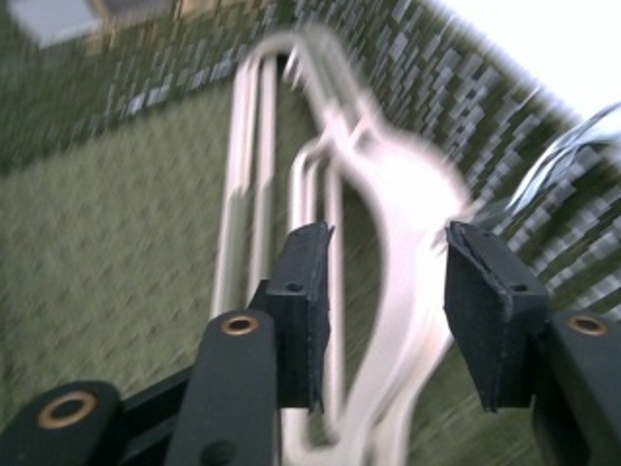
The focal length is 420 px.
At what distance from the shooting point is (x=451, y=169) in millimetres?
229

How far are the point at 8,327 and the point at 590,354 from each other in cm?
28.3

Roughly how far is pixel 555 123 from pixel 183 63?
0.836ft

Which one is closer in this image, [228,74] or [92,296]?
[92,296]

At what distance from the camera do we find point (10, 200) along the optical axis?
0.290m

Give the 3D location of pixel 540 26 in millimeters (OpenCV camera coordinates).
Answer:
(204, -184, 355)

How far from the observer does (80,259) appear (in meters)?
0.265

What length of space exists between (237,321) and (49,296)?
0.228 metres

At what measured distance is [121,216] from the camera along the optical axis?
0.278 meters

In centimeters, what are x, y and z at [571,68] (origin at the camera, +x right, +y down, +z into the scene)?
(21.4, -13.5, 32.6)

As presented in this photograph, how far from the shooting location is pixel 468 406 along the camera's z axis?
20.5cm

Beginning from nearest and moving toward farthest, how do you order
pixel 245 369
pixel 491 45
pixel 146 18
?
pixel 245 369
pixel 491 45
pixel 146 18

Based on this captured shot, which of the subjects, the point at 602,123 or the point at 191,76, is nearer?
the point at 602,123

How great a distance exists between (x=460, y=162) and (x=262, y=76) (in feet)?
0.577

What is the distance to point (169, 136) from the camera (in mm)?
308

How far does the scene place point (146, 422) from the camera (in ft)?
0.220

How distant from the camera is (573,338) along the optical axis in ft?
0.204

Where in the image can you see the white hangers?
(391, 263)
